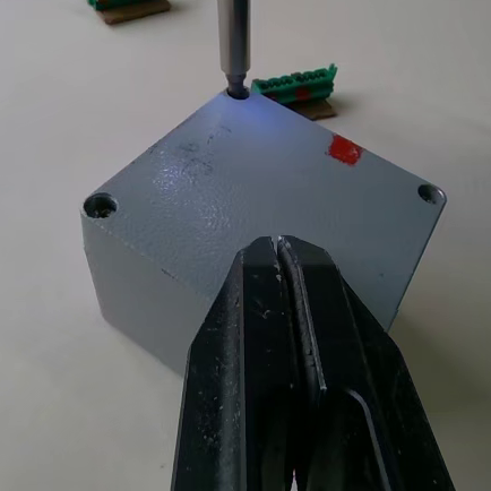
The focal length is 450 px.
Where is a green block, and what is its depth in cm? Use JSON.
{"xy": [313, 84], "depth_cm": 22.0}
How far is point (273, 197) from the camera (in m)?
0.118
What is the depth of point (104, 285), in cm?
12.7
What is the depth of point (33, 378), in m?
0.131
